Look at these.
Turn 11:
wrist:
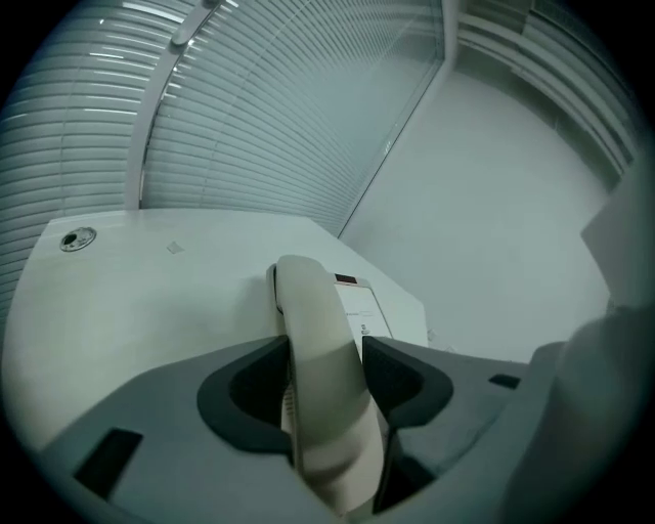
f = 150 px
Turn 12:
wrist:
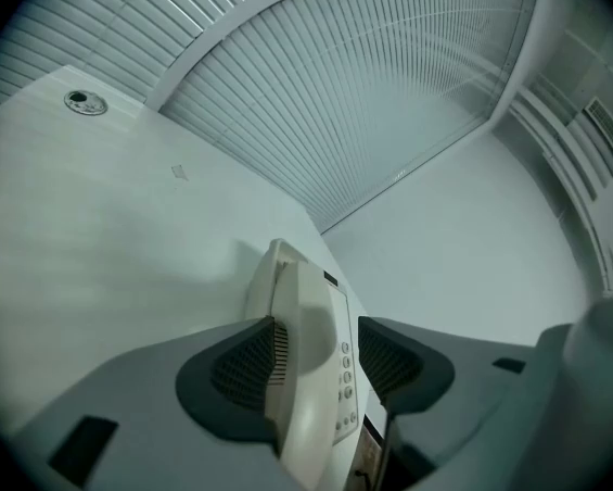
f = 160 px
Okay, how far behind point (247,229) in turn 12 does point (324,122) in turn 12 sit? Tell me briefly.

About 143 mm further away.

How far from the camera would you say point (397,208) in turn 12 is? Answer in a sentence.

The camera is 1029 mm from point (397,208) in turn 12.

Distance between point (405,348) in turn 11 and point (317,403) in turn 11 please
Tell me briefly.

Just about 57 mm.

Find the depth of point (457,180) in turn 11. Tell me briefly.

791 mm.

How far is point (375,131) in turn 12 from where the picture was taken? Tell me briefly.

Approximately 538 mm.

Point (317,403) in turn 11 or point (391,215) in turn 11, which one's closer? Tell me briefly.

Point (317,403) in turn 11, by the look of it.

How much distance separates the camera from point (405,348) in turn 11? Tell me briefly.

67 mm or so.

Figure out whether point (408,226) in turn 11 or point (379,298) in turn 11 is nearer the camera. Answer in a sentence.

It's point (379,298) in turn 11.

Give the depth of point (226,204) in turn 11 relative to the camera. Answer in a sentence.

I'd say 389 mm.

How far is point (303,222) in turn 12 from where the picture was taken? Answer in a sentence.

That's 592 mm.

